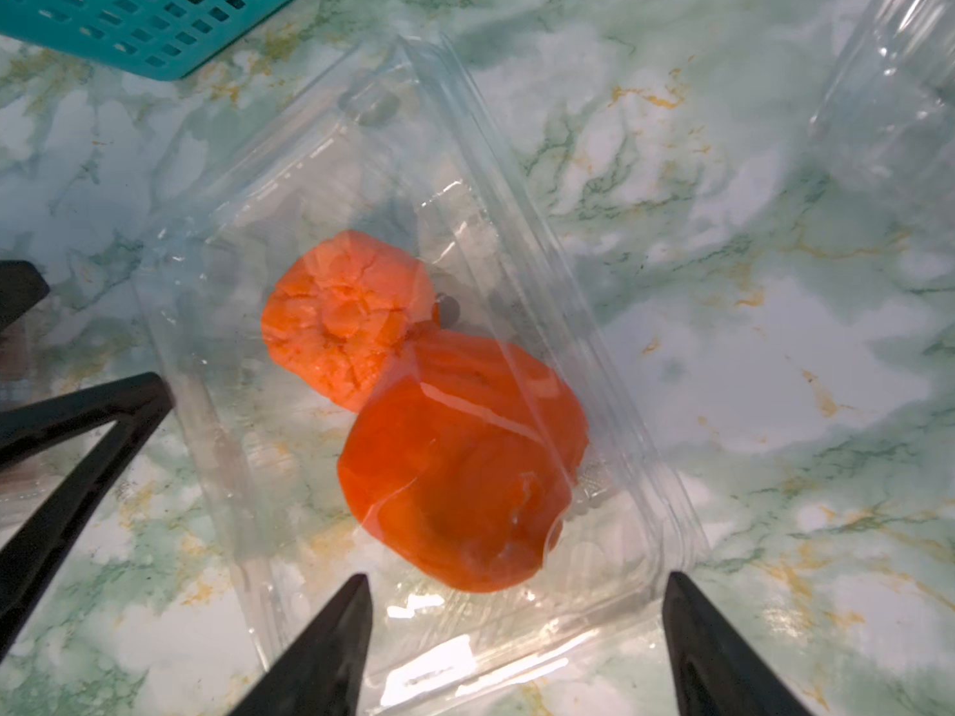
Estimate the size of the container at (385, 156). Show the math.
Actual size ~ 27.1 cm
Opposite edges: (250, 141), (528, 680)
Size in the image = sqrt((528 - 250)**2 + (680 - 141)**2) = 606 px
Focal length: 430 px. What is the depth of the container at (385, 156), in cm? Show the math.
Depth = focal length * actual size / size in the image = 430 * 27.1 / 606 = 19.2 cm
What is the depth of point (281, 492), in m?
0.207
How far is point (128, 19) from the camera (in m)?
0.194
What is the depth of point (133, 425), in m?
0.142
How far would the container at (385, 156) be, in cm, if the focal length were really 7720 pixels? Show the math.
Depth = focal length * actual size / size in the image = 7720 * 27.1 / 606 = 345.2 cm
